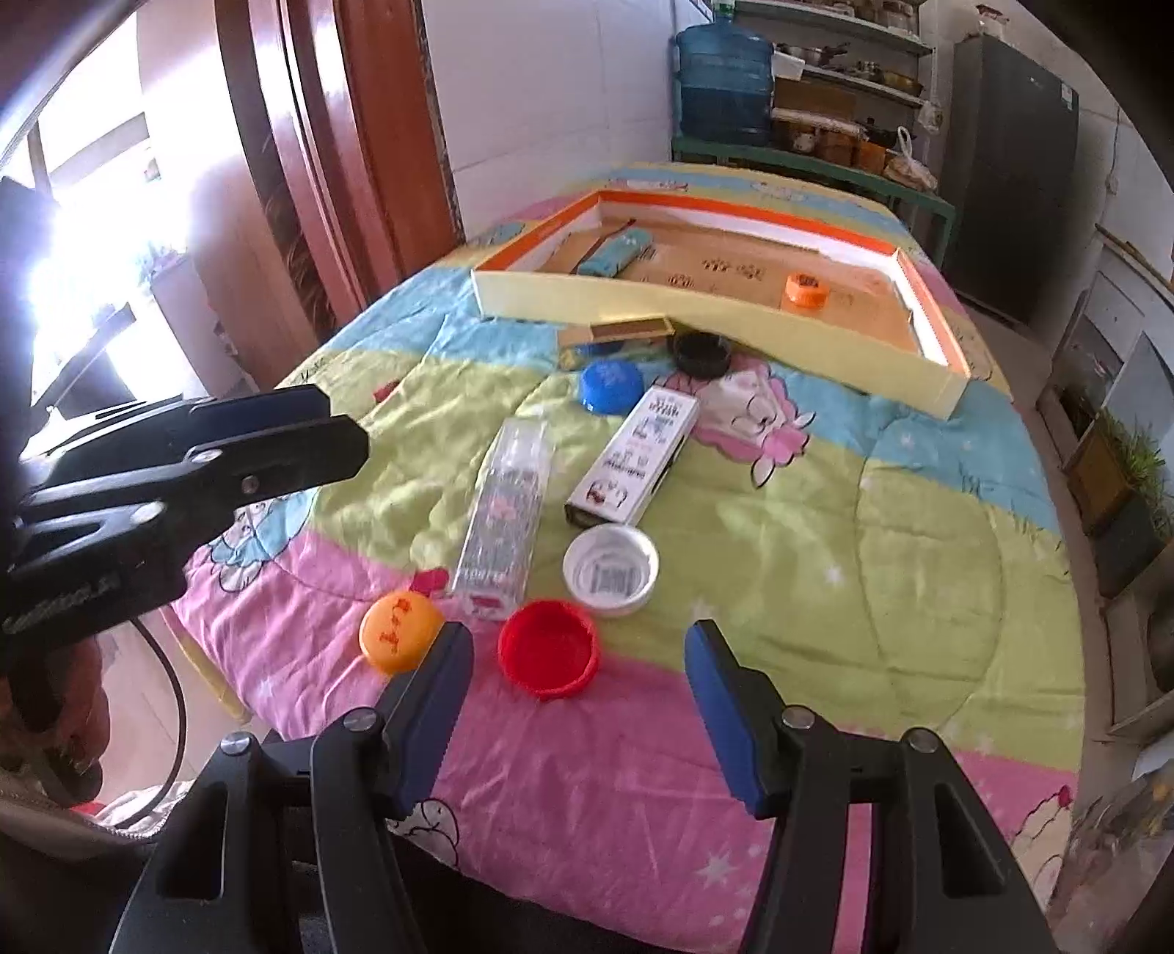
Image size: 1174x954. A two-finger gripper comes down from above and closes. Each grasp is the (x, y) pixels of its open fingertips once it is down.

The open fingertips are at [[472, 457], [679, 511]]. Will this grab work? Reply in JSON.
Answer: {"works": true}

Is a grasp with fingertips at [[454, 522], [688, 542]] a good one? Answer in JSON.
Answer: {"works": true}

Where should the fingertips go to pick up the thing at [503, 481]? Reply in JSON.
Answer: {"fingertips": [[469, 480], [680, 536]]}

